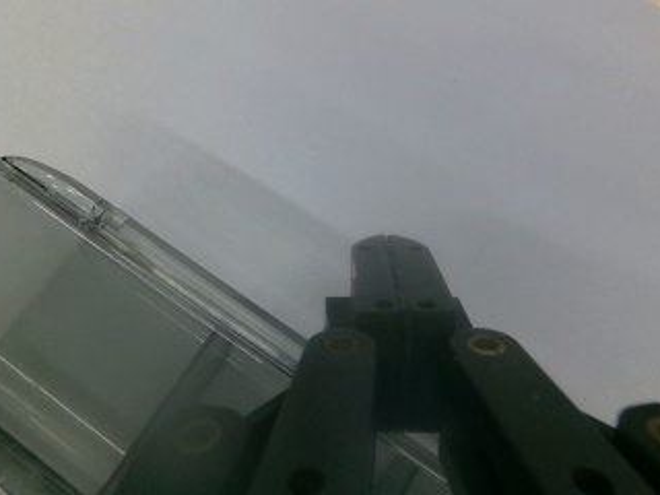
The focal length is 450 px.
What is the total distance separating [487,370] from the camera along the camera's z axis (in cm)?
6.5

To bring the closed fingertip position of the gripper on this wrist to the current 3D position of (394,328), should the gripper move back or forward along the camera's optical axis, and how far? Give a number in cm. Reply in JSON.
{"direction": "back", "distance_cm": 3.2}

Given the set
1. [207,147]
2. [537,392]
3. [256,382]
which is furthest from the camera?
[207,147]

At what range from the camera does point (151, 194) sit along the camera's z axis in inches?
5.92

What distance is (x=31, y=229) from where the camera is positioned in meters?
0.15

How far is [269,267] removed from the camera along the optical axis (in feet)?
0.47

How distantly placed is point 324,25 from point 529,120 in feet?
0.27

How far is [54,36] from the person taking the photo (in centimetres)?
16.7

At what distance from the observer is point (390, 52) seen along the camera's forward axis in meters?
0.16

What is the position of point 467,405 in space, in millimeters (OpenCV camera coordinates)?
(20, 23, 65)

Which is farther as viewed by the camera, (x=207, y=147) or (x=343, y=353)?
(x=207, y=147)

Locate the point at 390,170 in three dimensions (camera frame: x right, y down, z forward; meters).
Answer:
(0.021, -0.026, 0.152)

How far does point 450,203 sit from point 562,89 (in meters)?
0.06

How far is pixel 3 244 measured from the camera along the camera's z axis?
0.15 m

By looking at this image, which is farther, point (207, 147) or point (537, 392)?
point (207, 147)

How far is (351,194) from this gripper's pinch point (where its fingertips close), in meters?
0.04

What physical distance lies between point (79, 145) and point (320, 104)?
0.08 meters

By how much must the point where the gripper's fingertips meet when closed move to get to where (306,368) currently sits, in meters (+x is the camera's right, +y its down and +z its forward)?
(-0.016, 0.012, -0.045)

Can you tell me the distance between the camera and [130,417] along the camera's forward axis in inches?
5.25

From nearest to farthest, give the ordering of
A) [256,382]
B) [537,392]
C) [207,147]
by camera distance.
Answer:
[537,392] → [256,382] → [207,147]

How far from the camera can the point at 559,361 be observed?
13.6 cm

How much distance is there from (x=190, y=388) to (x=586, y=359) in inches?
4.78

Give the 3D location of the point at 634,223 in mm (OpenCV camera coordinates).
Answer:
(102, -8, 146)

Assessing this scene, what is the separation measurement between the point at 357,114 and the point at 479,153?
0.146 ft

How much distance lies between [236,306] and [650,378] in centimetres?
13.0

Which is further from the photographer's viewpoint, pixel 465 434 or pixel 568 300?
pixel 568 300

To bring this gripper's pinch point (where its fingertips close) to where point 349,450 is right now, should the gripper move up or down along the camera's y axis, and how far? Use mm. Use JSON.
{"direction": "down", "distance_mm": 17}
